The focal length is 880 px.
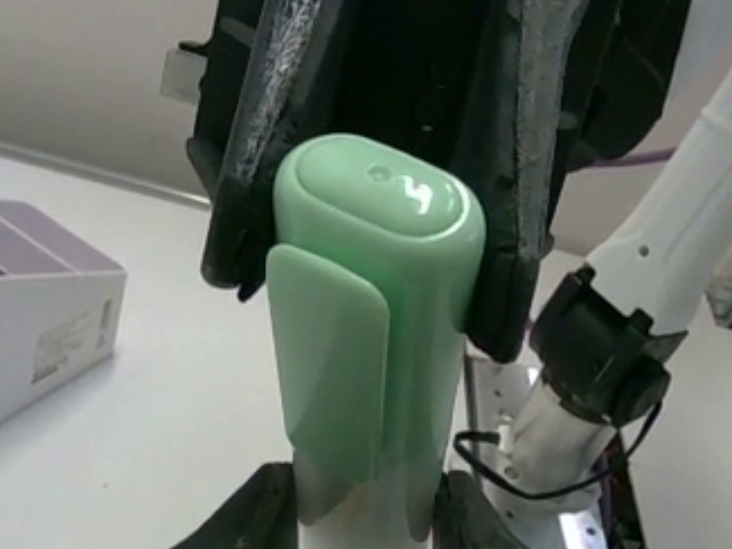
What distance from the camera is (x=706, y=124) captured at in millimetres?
484

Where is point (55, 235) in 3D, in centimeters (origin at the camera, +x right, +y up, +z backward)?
(-20.3, 2.5, -59.0)

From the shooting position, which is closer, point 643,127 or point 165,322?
point 643,127

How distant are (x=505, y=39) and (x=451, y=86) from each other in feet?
0.147

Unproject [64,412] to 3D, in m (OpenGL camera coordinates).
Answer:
(-0.190, -0.088, -0.553)

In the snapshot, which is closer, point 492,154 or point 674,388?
point 492,154

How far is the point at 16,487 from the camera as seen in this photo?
0.498 metres

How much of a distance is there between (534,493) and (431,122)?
0.459 metres

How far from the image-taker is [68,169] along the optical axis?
779mm

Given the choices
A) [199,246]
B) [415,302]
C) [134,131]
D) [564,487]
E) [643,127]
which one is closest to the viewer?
[415,302]

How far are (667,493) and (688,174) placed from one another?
27.7cm

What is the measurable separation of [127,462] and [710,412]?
49.6 cm

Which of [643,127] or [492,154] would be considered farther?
[643,127]

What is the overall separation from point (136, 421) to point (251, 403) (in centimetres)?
8.1

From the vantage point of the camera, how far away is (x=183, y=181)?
2.810 feet

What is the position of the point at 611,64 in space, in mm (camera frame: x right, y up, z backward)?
(72, 61, -265)

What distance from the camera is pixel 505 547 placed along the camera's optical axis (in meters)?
0.099

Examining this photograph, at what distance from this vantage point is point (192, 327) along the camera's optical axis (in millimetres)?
651

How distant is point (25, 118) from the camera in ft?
2.705

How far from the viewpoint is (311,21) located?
0.119 m

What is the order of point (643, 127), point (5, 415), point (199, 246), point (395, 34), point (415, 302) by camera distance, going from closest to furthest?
1. point (415, 302)
2. point (395, 34)
3. point (643, 127)
4. point (5, 415)
5. point (199, 246)

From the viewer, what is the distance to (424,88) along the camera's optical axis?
0.168m
